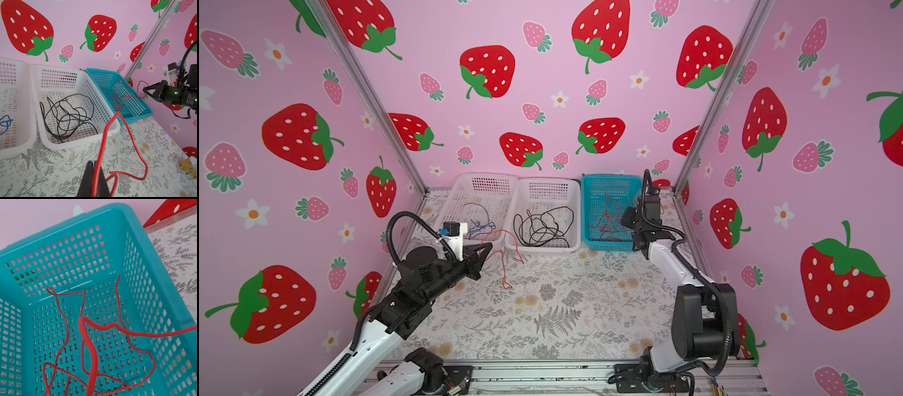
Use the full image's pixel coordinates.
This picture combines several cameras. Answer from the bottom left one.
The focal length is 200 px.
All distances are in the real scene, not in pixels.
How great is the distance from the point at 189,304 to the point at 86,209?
235 millimetres

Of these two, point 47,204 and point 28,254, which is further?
point 47,204

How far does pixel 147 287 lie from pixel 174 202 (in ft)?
0.823

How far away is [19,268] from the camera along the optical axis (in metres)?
0.325

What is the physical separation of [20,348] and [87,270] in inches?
6.68

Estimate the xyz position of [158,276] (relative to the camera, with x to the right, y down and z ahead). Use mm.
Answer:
(63, -21, 212)

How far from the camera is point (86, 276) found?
35.6cm

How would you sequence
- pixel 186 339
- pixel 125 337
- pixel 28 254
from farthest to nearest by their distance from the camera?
pixel 28 254 > pixel 125 337 > pixel 186 339

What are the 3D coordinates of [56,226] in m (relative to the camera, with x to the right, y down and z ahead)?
(-0.065, -0.102, 0.303)

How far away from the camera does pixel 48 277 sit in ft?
1.134

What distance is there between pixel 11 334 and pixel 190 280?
30.2cm

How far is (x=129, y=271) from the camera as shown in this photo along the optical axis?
30.3 cm

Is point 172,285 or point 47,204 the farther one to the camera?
point 47,204

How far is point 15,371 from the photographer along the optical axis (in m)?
0.283

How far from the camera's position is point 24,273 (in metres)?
0.330

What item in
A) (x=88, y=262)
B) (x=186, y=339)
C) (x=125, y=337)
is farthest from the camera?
(x=88, y=262)

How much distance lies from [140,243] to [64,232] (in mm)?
124

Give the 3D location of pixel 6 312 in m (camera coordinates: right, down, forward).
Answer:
(-0.155, 0.024, 0.316)

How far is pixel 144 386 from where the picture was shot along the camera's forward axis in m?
0.252

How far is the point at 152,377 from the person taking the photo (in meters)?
0.255

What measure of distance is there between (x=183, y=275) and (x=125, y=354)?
156 mm

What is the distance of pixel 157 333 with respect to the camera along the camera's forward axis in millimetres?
232
